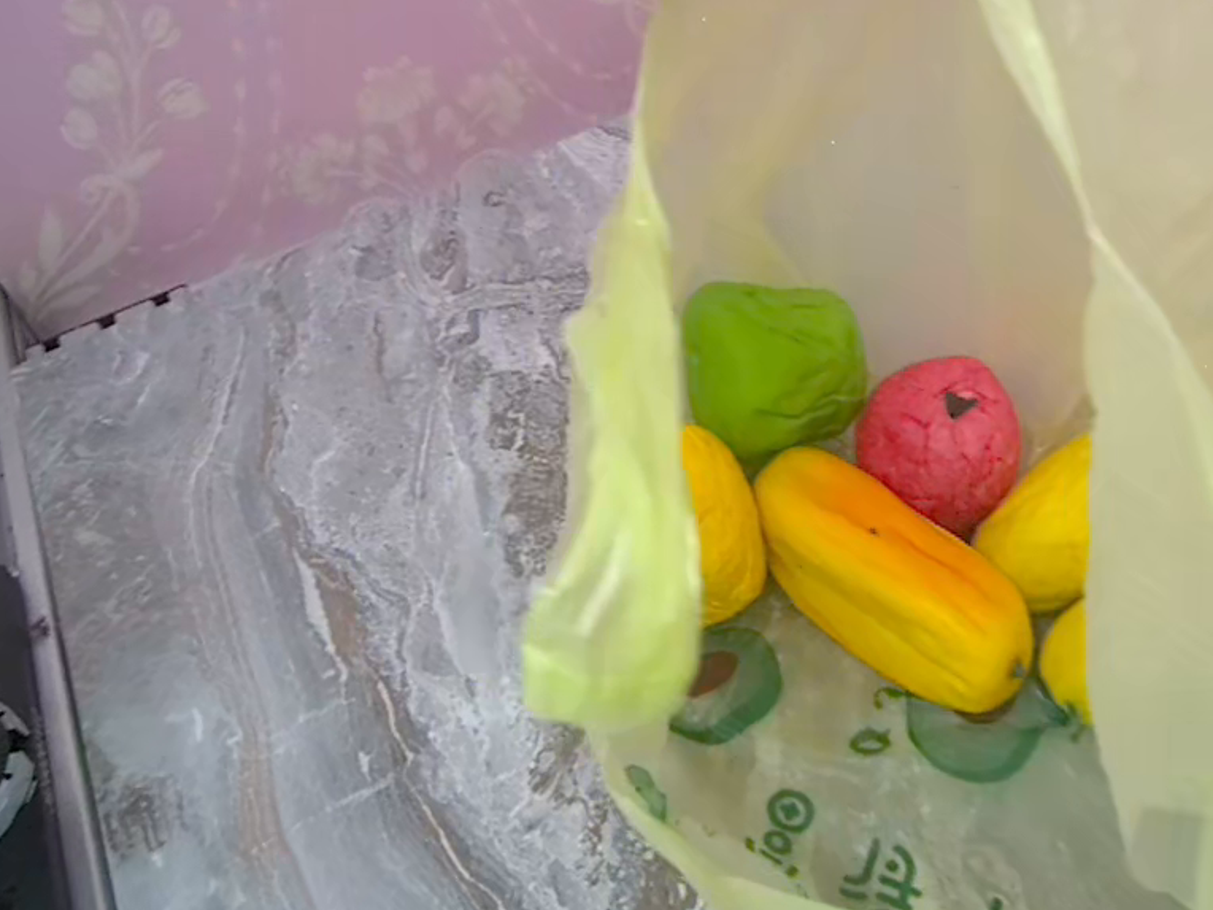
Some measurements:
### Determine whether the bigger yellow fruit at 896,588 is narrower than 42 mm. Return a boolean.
False

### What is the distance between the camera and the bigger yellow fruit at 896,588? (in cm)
Somewhere near 37.9 cm.

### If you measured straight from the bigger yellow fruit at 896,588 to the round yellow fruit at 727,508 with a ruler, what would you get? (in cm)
About 6.6 cm.

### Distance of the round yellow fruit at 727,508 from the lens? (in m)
About 0.394 m from the camera.

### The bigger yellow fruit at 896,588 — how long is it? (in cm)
11.8 cm, roughly.

